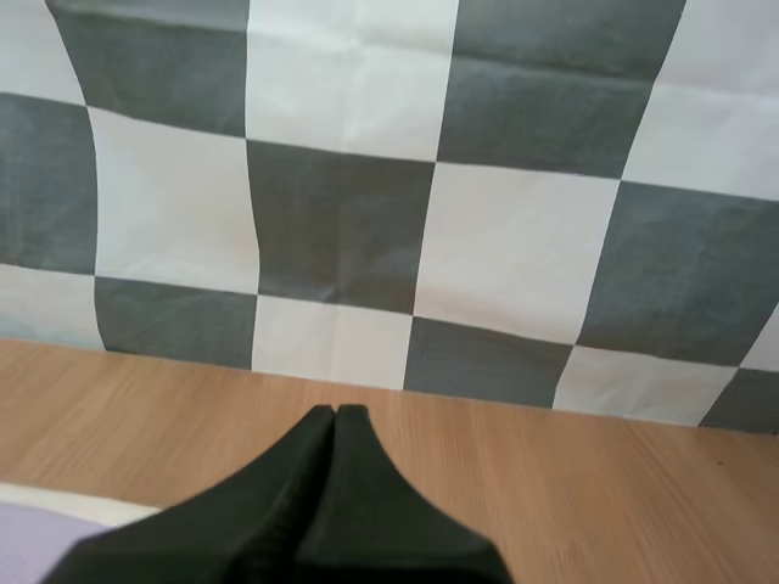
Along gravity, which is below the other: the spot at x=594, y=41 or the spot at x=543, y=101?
the spot at x=543, y=101
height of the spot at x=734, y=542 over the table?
0.0 cm
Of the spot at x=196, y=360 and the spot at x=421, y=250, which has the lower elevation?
the spot at x=196, y=360
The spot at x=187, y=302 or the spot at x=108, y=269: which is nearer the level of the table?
the spot at x=187, y=302
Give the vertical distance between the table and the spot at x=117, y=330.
2.5 cm
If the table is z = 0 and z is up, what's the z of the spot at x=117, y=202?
15.2 cm
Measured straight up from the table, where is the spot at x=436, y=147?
24.2 cm
